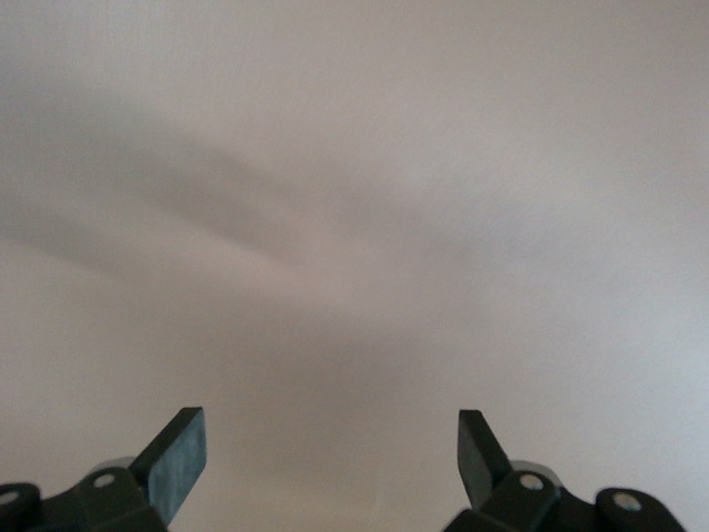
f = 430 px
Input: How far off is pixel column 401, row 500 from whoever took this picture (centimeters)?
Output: Depth: 34.6cm.
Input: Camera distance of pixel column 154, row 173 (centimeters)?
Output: Depth: 22.0cm.
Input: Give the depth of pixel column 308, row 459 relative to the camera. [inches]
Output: Its depth is about 12.3in.
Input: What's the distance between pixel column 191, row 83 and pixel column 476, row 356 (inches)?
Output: About 9.6in.
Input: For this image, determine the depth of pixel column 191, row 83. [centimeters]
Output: The depth is 20.7cm.
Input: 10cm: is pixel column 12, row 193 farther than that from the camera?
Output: Yep
